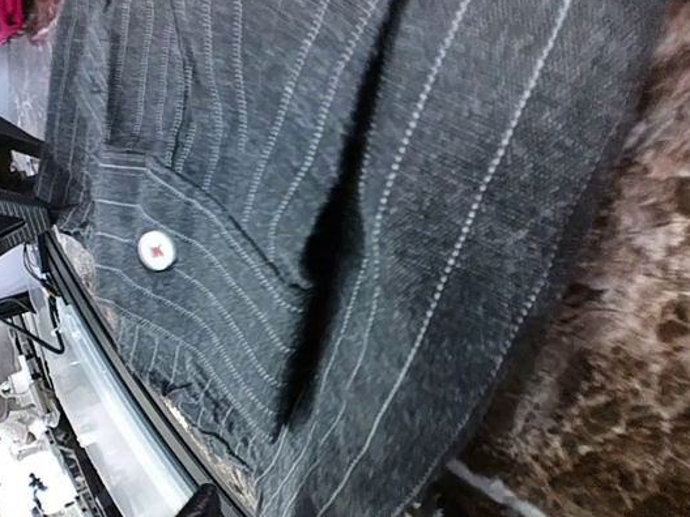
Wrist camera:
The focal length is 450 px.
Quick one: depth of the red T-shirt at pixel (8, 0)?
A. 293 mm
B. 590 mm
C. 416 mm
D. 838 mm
A. 293 mm
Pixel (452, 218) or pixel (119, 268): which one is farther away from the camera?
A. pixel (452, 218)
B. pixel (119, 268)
B. pixel (119, 268)
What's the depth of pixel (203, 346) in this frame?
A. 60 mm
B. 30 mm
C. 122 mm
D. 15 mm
C. 122 mm
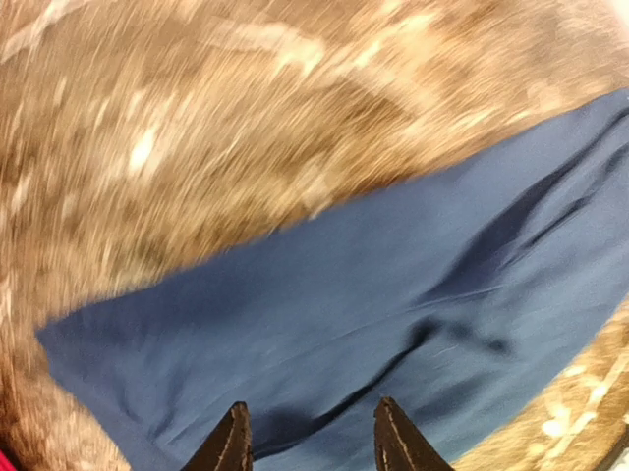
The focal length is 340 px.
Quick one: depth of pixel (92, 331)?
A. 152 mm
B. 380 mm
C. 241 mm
A. 152 mm
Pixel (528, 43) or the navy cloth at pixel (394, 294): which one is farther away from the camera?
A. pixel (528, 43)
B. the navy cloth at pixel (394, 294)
A. pixel (528, 43)
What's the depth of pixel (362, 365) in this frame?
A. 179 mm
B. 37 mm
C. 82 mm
A. 179 mm
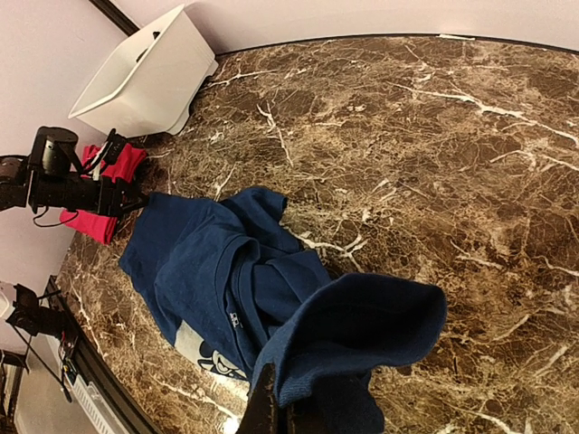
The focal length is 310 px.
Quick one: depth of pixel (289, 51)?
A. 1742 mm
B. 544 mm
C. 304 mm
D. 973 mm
B. 544 mm
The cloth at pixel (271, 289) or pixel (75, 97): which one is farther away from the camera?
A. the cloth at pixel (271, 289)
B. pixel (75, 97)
B. pixel (75, 97)
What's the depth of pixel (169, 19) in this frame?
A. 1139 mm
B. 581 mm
B. 581 mm
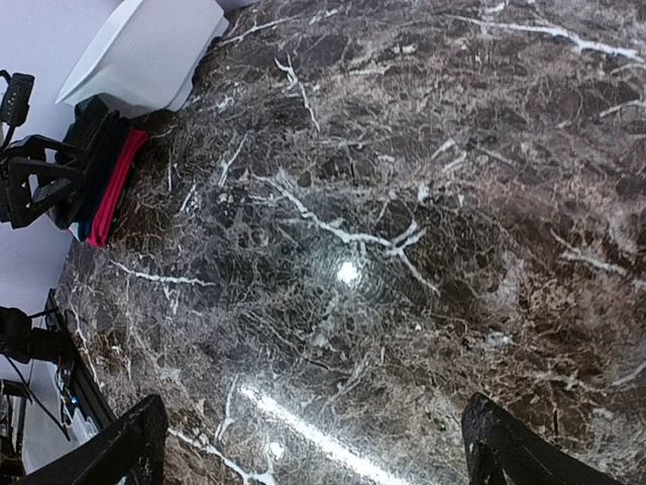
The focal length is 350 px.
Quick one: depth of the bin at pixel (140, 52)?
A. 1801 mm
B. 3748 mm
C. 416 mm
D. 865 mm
C. 416 mm
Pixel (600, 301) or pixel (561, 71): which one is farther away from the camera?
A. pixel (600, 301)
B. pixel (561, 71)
B. pixel (561, 71)
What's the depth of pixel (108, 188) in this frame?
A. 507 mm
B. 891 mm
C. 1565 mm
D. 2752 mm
A. 507 mm
